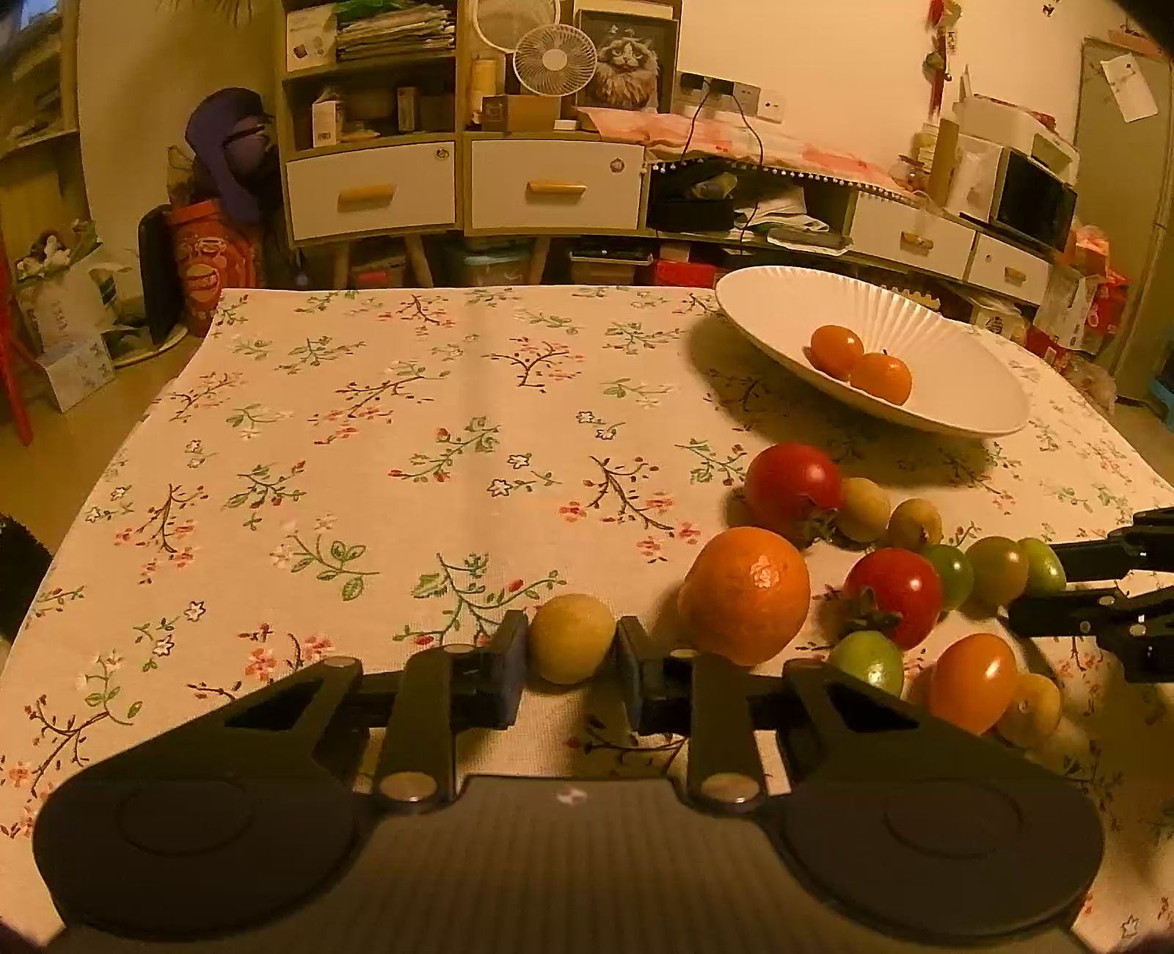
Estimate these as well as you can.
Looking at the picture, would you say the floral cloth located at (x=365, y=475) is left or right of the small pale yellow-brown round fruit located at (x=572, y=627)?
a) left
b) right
a
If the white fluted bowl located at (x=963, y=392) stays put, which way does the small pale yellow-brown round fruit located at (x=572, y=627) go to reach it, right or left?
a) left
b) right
b
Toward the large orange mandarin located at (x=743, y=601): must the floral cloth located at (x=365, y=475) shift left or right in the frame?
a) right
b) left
a
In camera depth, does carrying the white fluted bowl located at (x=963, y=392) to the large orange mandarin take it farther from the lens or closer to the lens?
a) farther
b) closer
b
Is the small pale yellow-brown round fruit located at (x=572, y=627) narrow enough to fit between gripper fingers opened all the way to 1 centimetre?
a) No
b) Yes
a
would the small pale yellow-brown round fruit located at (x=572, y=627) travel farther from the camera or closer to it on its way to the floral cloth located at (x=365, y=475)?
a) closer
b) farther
b
